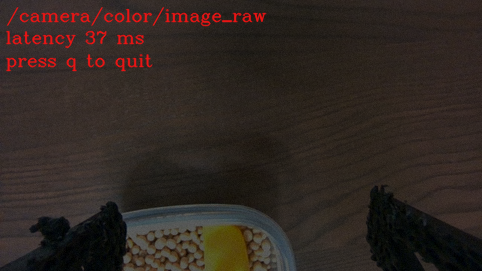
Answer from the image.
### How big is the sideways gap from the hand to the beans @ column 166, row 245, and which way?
left 5.3 centimetres

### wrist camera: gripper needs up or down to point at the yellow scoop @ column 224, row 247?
down

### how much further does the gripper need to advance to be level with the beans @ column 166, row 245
5.5 centimetres

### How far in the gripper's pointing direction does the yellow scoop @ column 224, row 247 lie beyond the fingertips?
4.7 centimetres

